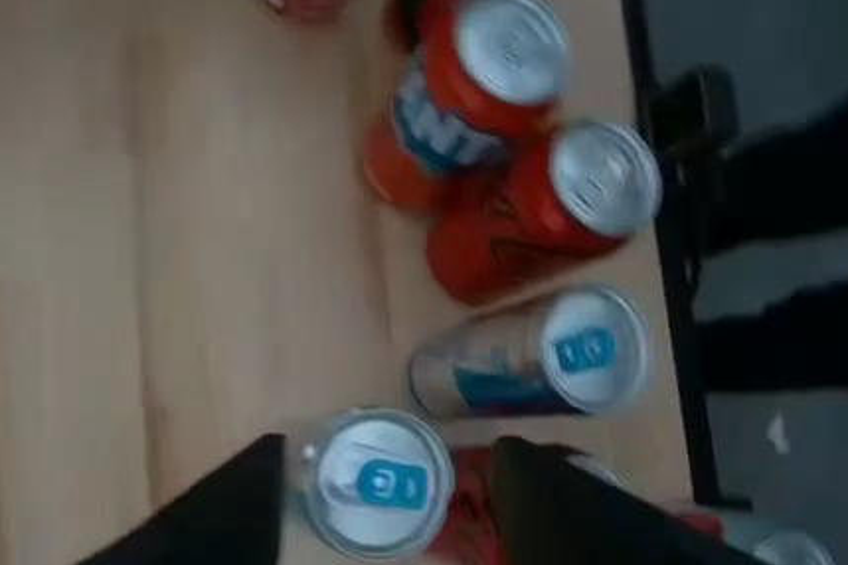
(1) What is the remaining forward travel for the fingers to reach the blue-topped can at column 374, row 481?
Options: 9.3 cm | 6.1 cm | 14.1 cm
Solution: 9.3 cm
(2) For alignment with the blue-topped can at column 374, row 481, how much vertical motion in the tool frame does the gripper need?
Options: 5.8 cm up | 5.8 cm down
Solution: 5.8 cm down
